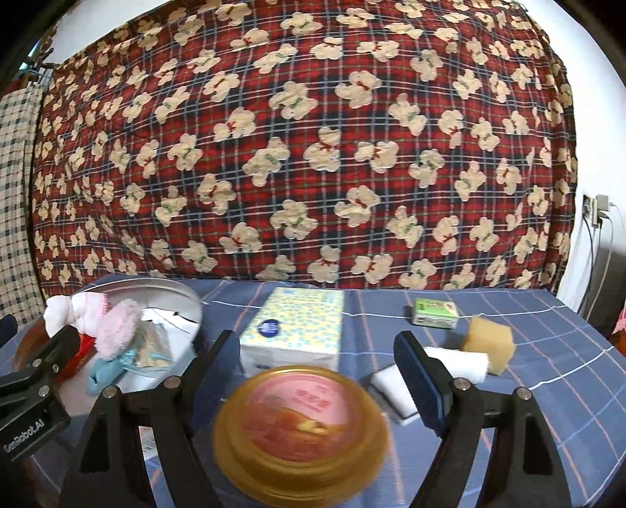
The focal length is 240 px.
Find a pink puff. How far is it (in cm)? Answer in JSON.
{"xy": [118, 325], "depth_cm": 17.0}
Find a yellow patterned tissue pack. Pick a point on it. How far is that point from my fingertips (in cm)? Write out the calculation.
Where the fingertips would meet: at (317, 335), depth ≈ 12.9 cm
Yellow patterned tissue pack: at (296, 328), depth ≈ 22.5 cm
Ahead = object depth - fingertip depth = 22.5 - 12.9 = 9.6 cm
Right of the fingertips ≈ -1.9 cm
Down from the fingertips ≈ 2.0 cm
Total distance = √(ahead² + right² + down²) = √(9.6² + (-1.9)² + 2.0²) = 10.0 cm
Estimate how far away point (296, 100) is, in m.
0.321
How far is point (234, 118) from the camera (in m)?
0.333
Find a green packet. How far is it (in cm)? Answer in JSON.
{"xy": [429, 313], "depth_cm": 31.6}
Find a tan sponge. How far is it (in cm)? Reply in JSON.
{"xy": [490, 337], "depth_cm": 21.8}
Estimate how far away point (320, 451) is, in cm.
10.5
